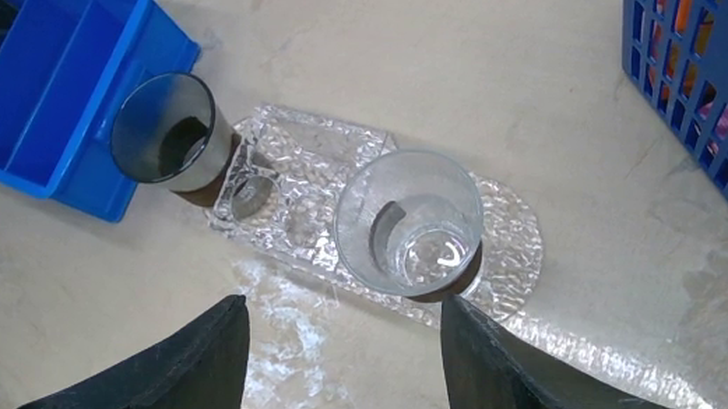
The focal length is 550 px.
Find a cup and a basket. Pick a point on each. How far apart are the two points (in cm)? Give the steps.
Cup: at (173, 141), depth ~ 42.5 cm
Basket: at (90, 36), depth ~ 49.6 cm
Offset in the image plane ~ 14.7 cm
Depth offset = 49.6 - 42.5 = 7.1 cm
Straight-line distance = sqrt(offset in the image plane**2 + depth offset**2) = sqrt(14.7**2 + 7.1**2) = 16.3 cm
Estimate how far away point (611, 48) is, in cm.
40.3
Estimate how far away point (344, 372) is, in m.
0.402
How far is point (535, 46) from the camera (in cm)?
42.2
